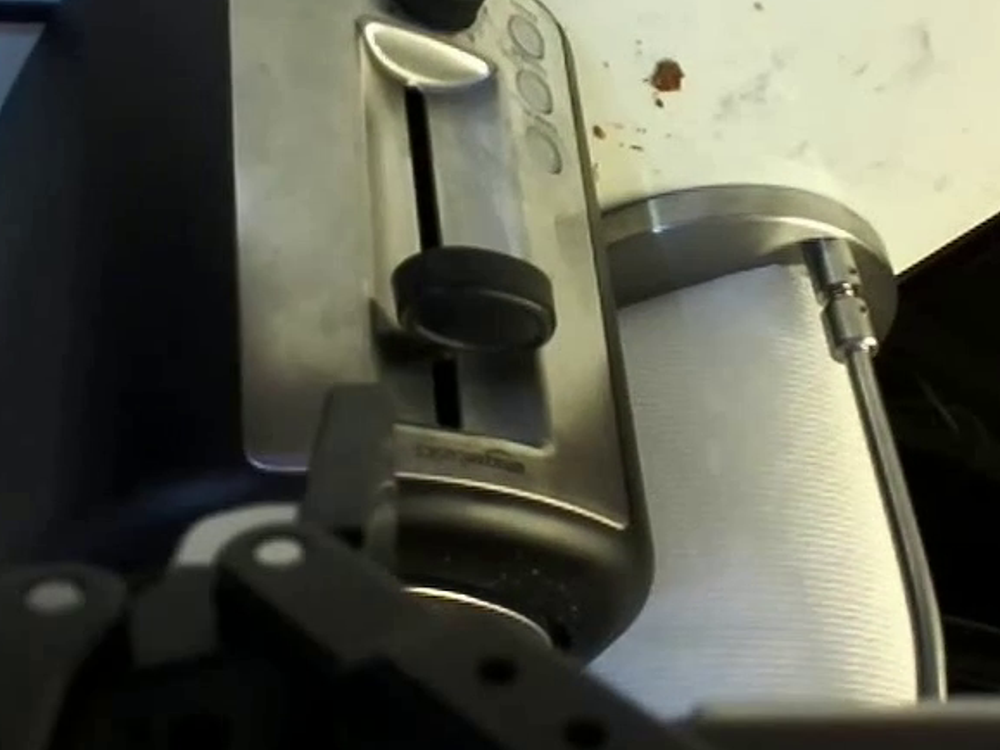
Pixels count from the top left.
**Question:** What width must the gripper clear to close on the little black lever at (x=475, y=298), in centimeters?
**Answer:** 2.2 cm.

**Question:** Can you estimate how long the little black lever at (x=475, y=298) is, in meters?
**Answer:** 0.033 m.

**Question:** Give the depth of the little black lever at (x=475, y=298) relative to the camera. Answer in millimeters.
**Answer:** 257 mm.

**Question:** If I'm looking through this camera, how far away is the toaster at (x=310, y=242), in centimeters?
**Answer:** 26.5 cm.

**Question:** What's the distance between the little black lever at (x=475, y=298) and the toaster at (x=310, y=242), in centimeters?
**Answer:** 3.8 cm.

